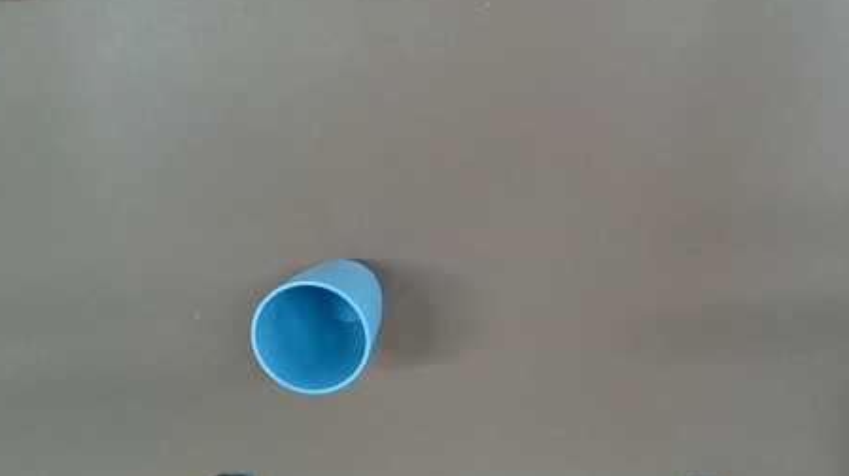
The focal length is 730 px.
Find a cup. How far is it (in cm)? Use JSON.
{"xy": [316, 323], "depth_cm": 55.2}
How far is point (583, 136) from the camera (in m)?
0.55
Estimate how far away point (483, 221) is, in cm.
56.5
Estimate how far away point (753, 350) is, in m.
0.59
